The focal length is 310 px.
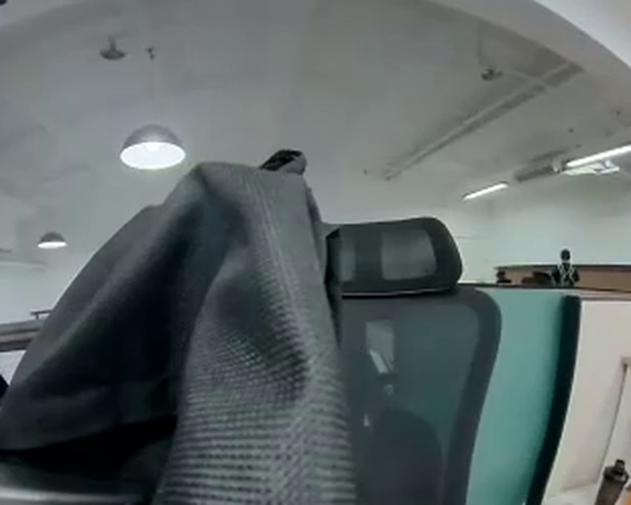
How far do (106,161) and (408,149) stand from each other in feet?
15.297

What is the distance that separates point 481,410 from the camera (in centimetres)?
51.2

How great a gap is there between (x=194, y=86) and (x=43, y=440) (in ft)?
13.490

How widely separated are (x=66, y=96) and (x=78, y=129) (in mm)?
582

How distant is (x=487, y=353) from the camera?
0.549 m

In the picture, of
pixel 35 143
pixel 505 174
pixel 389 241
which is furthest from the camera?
pixel 505 174

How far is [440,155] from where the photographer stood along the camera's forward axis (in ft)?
17.860

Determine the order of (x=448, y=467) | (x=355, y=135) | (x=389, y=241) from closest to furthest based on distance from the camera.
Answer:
(x=448, y=467) → (x=389, y=241) → (x=355, y=135)

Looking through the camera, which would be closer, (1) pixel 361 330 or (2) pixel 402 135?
(1) pixel 361 330

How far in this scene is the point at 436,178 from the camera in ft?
20.231

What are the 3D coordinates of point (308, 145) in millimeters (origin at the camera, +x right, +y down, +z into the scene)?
(-80, -1669, 5010)

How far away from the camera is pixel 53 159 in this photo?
11.323ft

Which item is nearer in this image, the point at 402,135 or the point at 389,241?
the point at 389,241

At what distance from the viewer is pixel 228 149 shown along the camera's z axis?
4.696 metres

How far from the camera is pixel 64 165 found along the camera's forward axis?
11.969 ft

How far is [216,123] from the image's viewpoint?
4.119 m

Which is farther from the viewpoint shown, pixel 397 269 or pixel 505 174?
pixel 505 174

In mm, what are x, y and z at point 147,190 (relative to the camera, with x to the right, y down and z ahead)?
(-2674, -1155, 4751)

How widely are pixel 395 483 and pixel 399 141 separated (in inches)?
208.02

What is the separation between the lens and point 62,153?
11.294ft

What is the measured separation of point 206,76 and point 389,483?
3.987 metres

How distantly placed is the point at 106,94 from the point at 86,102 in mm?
268

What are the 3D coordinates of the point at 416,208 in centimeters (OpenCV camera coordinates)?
(197.1, -89.5, 635.4)
